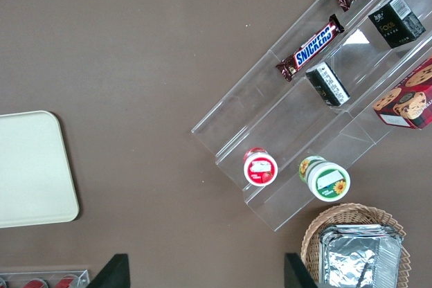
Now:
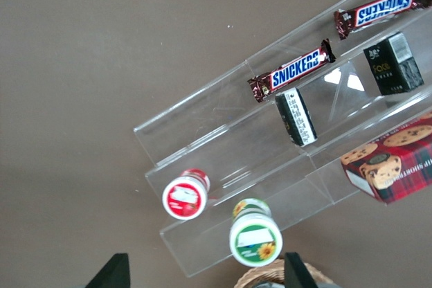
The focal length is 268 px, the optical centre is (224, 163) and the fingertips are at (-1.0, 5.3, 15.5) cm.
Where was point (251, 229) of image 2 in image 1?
[325, 174]
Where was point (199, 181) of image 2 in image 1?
[266, 153]
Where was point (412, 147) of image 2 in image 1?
[431, 81]
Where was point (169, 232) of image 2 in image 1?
[252, 200]
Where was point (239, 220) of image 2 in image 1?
[313, 170]
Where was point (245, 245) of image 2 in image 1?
[323, 186]
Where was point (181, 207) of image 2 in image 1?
[260, 176]
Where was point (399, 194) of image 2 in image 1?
[429, 119]
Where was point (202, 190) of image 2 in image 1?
[272, 159]
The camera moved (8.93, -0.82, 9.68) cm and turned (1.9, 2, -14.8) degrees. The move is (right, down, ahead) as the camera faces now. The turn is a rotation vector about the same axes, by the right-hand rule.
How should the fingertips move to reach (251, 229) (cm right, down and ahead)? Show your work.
Match in image 1: (325, 174)
Lens distortion: small
Corrected for the turn = (325, 174) rotated by (-1.9, -2, 14.8) degrees = (308, 207)
Disparity in x = 308 - 251 = 57 px
Pixels from centre = 308 - 224 = 84 px
Depth = (focal length * move right - pixels from centre * move ahead) / disparity = (268 * 8.93 - 84 * 9.68) / 57 = (2393.24 - 813.12) / 57 = 1580.12 / 57 = 27.7 cm
Right of the camera = (x - centre x) * depth / focal length = (251 - 224) * 27.7 / 268 = 2.8 cm
Down from the camera = (y - centre y) * depth / focal length = (229 - 163) * 27.7 / 268 = 6.8 cm
From the fingertips = (right, down, depth) - fingertips = (2.8, 6.8, 27.7) - (-1.0, 5.3, 15.5) = (3.8, 1.5, 12.2) cm
If I closed now, would that point be between the fingertips? no
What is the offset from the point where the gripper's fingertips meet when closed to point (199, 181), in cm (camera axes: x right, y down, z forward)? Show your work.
Match in image 1: (266, 153)
Lens distortion: small
Corrected for the turn = (266, 153) rotated by (-1.9, -2, 14.8) degrees = (257, 172)
Disparity in x = 257 - 199 = 58 px
Pixels from centre = 257 - 224 = 33 px
Depth = (focal length * move right - pixels from centre * move ahead) / disparity = (268 * 8.93 - 33 * 9.68) / 58 = (2393.24 - 319.44) / 58 = 2073.8 / 58 = 35.8 cm
Right of the camera = (x - centre x) * depth / focal length = (199 - 224) * 35.8 / 268 = -3.3 cm
Down from the camera = (y - centre y) * depth / focal length = (181 - 163) * 35.8 / 268 = 2.4 cm
From the fingertips = (right, down, depth) - fingertips = (-3.3, 2.4, 35.8) - (-1.0, 5.3, 15.5) = (-2.3, -2.9, 20.3) cm
If I closed now, would that point be between the fingertips? no
